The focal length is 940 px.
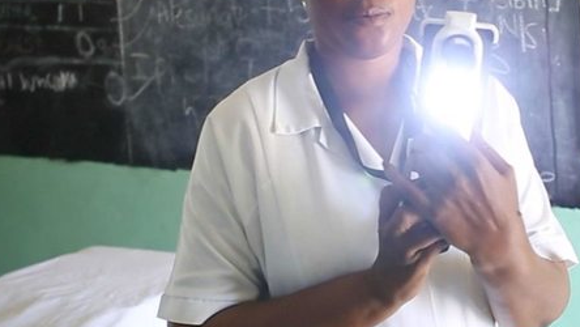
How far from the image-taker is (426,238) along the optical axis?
38.9 inches

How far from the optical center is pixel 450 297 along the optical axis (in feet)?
3.58

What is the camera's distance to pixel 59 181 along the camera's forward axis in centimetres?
352

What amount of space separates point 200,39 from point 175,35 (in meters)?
0.10

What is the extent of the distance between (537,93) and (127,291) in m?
1.13

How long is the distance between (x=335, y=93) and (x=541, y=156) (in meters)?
1.42

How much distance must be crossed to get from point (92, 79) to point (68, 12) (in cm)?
25

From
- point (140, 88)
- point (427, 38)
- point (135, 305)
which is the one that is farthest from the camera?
point (140, 88)

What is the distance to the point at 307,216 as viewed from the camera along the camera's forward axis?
3.54 ft

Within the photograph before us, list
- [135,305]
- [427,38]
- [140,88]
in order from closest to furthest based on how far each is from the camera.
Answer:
1. [427,38]
2. [135,305]
3. [140,88]

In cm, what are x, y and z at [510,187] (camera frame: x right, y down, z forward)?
(23, 3, 98)

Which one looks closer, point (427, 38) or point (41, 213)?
point (427, 38)

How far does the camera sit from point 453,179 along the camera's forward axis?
3.17 feet

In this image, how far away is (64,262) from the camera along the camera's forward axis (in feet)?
8.06

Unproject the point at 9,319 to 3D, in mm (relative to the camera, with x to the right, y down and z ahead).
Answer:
(-623, 347, 2113)

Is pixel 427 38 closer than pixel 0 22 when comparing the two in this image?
Yes

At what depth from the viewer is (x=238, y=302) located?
109 cm

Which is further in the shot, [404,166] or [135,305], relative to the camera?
[135,305]

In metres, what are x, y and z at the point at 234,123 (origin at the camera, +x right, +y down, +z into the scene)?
(-0.07, -0.05, 1.11)

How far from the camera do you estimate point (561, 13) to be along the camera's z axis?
7.58ft

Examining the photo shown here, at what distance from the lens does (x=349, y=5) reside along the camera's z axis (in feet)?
3.57

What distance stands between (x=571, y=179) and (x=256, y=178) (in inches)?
59.6

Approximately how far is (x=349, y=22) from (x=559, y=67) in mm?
1390
